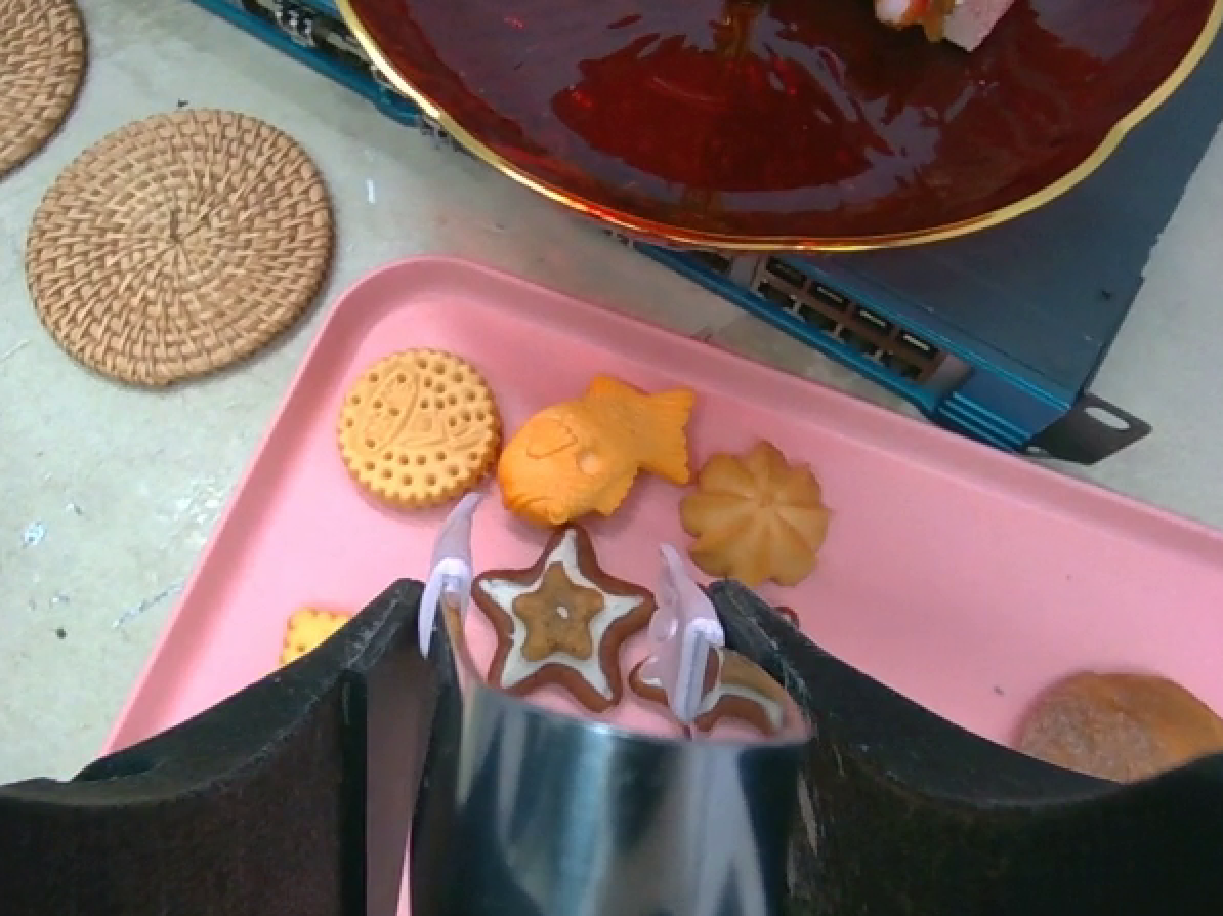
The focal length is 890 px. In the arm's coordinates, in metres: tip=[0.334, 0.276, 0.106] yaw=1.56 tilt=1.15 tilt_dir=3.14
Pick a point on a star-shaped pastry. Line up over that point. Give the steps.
Star-shaped pastry: at (562, 621)
Where the gripper would land: (576, 651)
Gap right in the image ≈ -0.004 m
Gap up in the image ≈ 0.007 m
Image right, in the arm's axes = (cos(yaw), sin(yaw)) = (cos(1.56), sin(1.56)) = (0.011, 1.000)
Image up, in the arm's axes = (-sin(yaw), cos(yaw)) = (-1.000, 0.011)
Move = gap right × image right + gap up × image up = -0.004 × (0.011, 1.000) + 0.007 × (-1.000, 0.011) = (-0.007, -0.004) m
Goal = tip + move = (0.334, 0.276) + (-0.007, -0.004) = (0.327, 0.272) m
Distance to move = √((-0.007)² + (-0.004)²) = 0.008 m
Lined up to begin with (within 0.02 m)? 0.008 < 0.02, so yes
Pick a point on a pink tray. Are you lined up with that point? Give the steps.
Pink tray: at (1004, 595)
Where the gripper would land: (576, 651)
Gap right in the image ≈ 0.123 m
Gap up in the image ≈ 0.016 m
Image right, in the arm's axes = (cos(yaw), sin(yaw)) = (cos(1.56), sin(1.56)) = (0.011, 1.000)
Image up, in the arm's axes = (-sin(yaw), cos(yaw)) = (-1.000, 0.011)
Move = gap right × image right + gap up × image up = 0.123 × (0.011, 1.000) + 0.016 × (-1.000, 0.011) = (-0.015, 0.123) m
Goal = tip + move = (0.334, 0.276) + (-0.015, 0.123) = (0.319, 0.399) m
Distance to move = √((-0.015)² + 0.123²) = 0.124 m
Lined up (within 0.02 m)? 0.124 ≥ 0.02, so no
